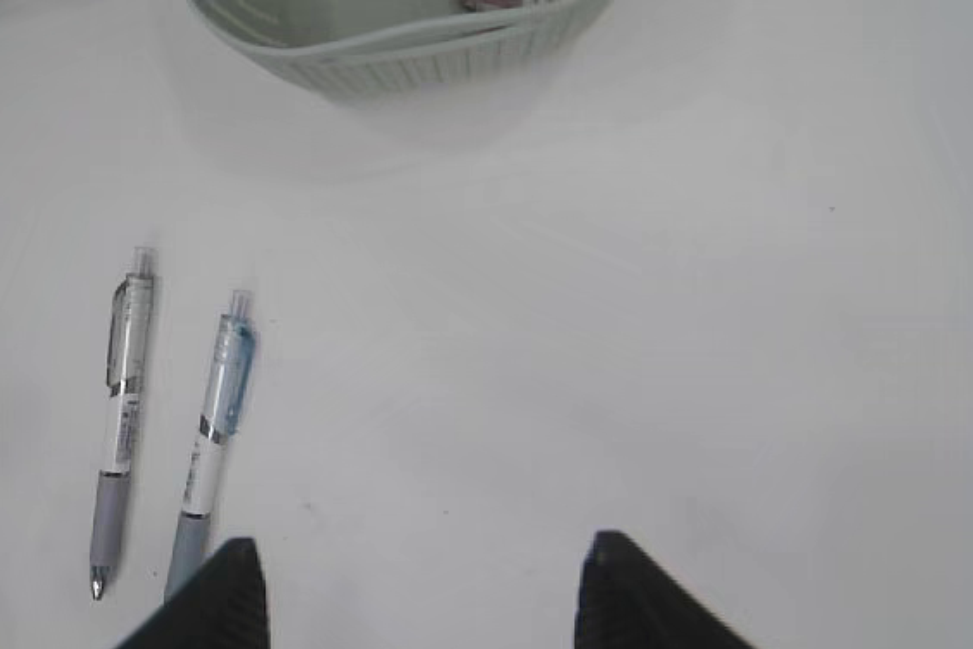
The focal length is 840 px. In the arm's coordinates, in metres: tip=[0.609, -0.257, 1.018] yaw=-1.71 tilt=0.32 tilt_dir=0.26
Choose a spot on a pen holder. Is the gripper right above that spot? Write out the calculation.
Pen holder: at (335, 47)
Spot straight below the gripper: (478, 371)
Gap right in the image: about -0.039 m
Gap up in the image: about 0.106 m
Image right, in the arm's axes = (cos(yaw), sin(yaw)) = (cos(-1.71), sin(-1.71)) = (-0.139, -0.990)
Image up, in the arm's axes = (-sin(yaw), cos(yaw)) = (0.990, -0.139)
Move = gap right * image right + gap up * image up = -0.039 * (-0.139, -0.990) + 0.106 * (0.990, -0.139) = (0.110, 0.024) m
New position = tip + move = (0.609, -0.257) + (0.110, 0.024) = (0.719, -0.233) m
Distance to move = sqrt(0.110^2 + 0.024^2) = 0.113 m
Lined up (within 0.02 m)? 0.113 >= 0.02, so no
